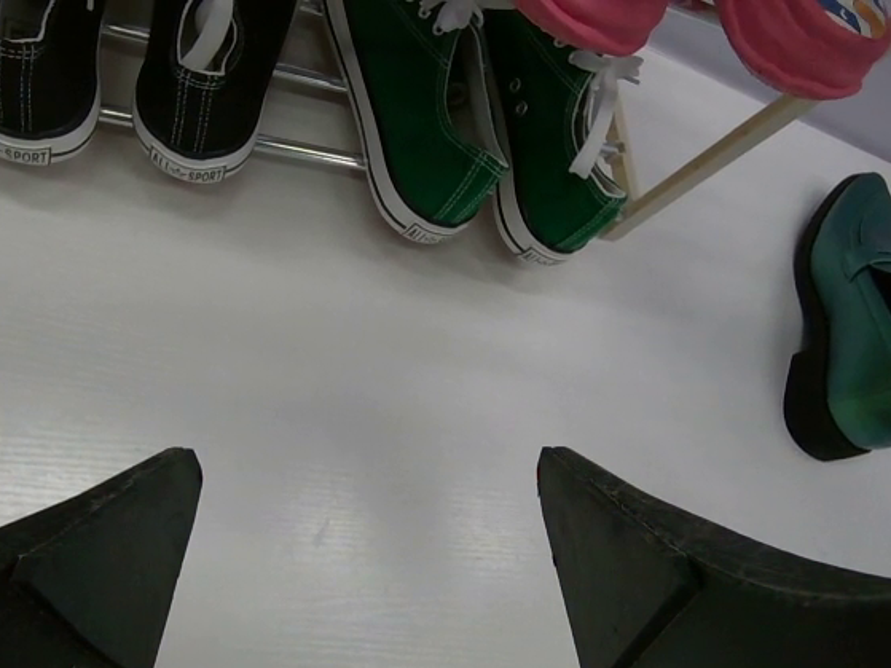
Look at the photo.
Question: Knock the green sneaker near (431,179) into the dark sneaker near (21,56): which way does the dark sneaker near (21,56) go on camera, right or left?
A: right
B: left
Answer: B

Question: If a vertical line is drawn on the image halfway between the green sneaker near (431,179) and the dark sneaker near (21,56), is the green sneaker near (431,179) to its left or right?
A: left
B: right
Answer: B

